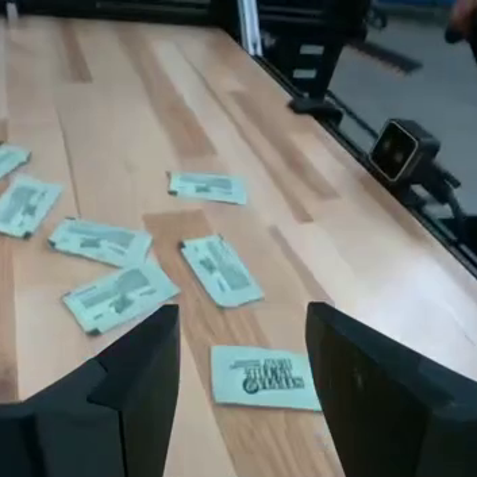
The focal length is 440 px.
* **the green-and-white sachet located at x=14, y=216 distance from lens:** 11.5 inches
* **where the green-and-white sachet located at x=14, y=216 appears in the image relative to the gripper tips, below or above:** above
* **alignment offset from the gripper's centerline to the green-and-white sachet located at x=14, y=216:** 5.6 inches to the left; 1.0 inches down
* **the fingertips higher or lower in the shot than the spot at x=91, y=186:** lower
